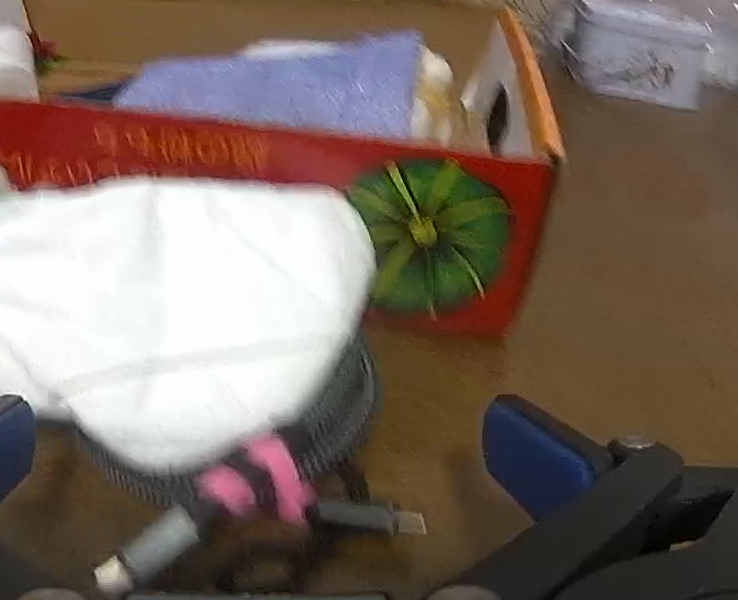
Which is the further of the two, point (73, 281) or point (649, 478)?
point (73, 281)

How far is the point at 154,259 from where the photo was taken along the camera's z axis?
0.18 meters

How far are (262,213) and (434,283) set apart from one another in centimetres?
6.4

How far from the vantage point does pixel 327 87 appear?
27.8cm

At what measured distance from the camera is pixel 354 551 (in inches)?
6.62

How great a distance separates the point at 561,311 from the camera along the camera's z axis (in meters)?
0.26

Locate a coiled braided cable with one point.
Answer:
(347, 408)

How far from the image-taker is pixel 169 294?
17.6cm

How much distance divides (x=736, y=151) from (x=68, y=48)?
465mm

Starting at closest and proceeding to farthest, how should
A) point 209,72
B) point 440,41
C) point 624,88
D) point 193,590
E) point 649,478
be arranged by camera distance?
point 649,478
point 193,590
point 209,72
point 440,41
point 624,88

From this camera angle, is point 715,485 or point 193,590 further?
point 193,590

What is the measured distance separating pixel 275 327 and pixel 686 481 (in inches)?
4.59

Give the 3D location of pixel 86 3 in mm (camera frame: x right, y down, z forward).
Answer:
(-180, -192, 402)

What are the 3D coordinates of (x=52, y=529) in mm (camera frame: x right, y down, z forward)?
(-77, 60, 158)

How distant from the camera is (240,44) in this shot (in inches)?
16.17

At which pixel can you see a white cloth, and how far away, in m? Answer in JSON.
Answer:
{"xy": [168, 314], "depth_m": 0.174}

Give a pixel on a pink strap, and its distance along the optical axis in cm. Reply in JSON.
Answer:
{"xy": [286, 479], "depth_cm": 16.3}

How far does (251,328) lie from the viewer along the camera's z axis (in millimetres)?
179

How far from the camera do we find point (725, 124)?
48.4 cm

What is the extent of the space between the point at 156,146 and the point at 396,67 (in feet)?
0.36
